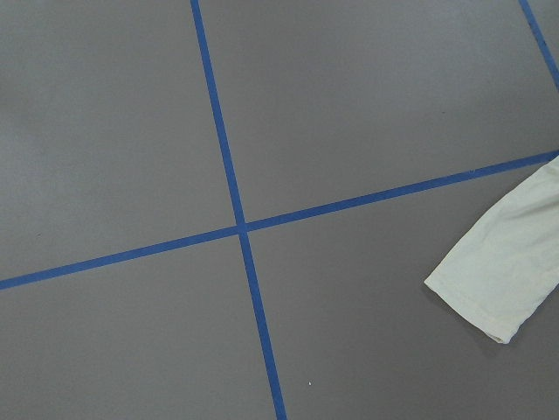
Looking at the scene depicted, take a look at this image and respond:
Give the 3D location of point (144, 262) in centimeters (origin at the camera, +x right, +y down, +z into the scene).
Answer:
(-15.0, 5.5, 44.9)

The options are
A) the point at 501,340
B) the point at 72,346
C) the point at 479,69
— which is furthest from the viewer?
the point at 479,69

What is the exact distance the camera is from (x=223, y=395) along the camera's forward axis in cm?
41.5

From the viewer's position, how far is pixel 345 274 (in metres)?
0.437

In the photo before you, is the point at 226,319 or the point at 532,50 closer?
the point at 226,319

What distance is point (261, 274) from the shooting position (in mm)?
441

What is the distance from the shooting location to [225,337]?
1.402 feet

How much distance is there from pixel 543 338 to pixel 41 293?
0.534 meters

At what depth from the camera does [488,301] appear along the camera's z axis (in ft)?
1.378

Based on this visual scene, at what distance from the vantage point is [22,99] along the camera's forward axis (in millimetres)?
501

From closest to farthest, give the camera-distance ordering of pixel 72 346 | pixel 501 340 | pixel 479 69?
pixel 501 340 < pixel 72 346 < pixel 479 69

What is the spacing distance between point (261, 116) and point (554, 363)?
16.03 inches

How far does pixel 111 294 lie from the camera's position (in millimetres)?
443

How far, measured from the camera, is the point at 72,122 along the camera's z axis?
49.1 centimetres

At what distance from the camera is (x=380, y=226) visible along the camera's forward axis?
0.447 meters

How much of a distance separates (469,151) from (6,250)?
537mm

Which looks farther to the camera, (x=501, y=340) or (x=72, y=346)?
(x=72, y=346)

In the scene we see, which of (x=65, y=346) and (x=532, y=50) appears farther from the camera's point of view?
(x=532, y=50)

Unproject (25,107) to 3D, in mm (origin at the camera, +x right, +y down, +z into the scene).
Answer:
(-313, -129, 499)

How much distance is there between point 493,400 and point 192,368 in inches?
12.02

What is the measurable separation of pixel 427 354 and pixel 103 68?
19.73 inches

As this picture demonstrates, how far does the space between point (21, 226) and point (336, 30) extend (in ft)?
1.447

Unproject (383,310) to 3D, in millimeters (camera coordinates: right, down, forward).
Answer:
(109, 103, 427)
